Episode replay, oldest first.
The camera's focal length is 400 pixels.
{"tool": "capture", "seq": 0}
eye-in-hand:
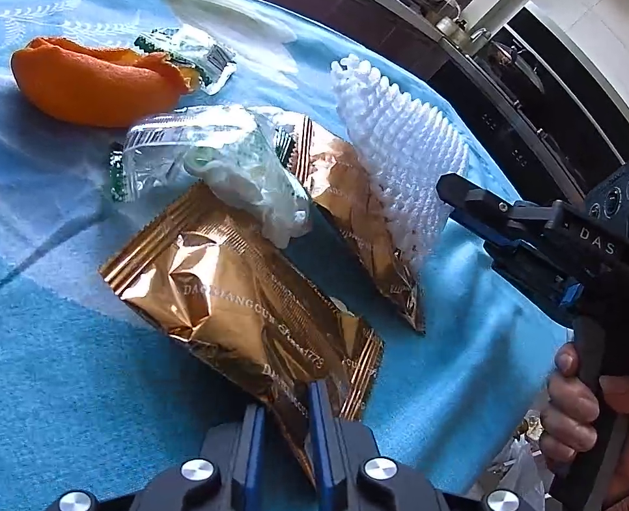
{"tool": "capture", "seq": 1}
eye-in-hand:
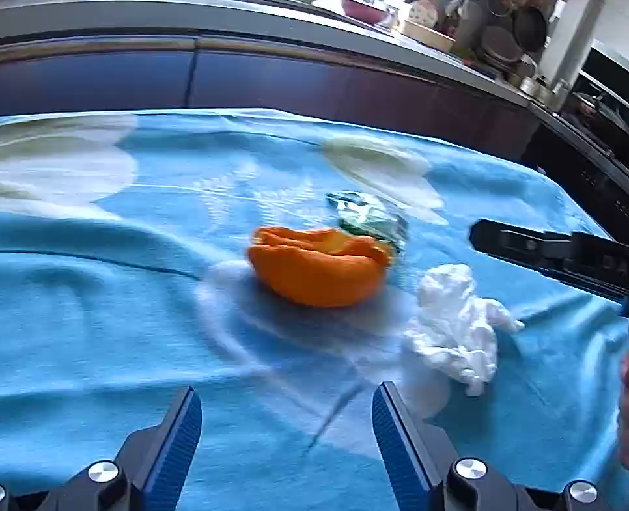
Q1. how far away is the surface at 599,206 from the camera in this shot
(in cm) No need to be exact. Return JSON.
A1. {"result_cm": 125}

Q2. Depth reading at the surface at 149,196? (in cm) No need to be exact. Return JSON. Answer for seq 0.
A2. {"result_cm": 14}

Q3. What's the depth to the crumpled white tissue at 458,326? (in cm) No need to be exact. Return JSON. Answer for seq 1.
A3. {"result_cm": 21}

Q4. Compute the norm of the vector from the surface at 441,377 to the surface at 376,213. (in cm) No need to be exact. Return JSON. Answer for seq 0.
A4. {"result_cm": 9}

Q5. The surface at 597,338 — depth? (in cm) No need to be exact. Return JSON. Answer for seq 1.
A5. {"result_cm": 30}

